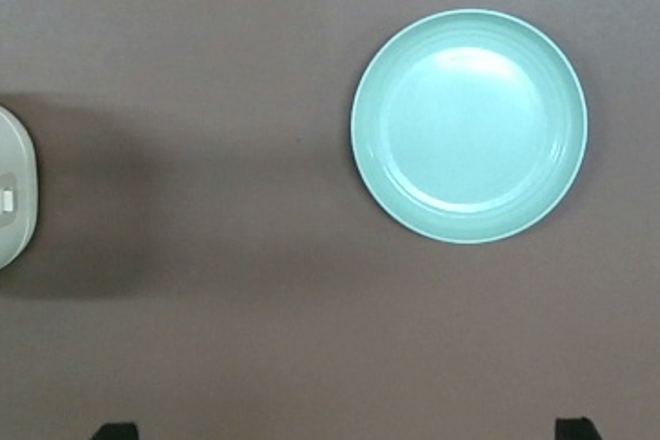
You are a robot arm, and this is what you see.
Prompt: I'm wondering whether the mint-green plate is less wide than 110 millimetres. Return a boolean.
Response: false

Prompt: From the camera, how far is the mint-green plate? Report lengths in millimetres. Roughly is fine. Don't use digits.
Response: six hundred six millimetres

